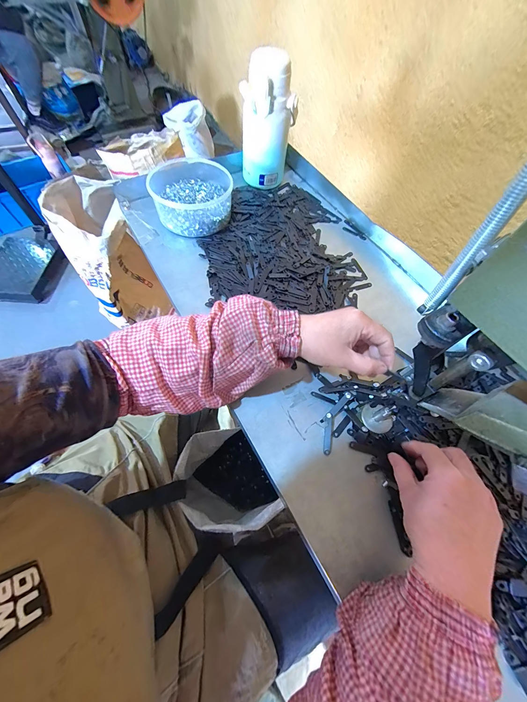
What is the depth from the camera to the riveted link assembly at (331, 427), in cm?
34.1
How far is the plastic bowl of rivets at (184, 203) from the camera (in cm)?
51.6
